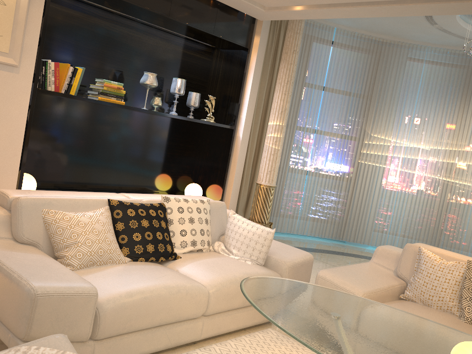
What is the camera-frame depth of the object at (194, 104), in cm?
566.8
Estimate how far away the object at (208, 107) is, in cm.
553.1
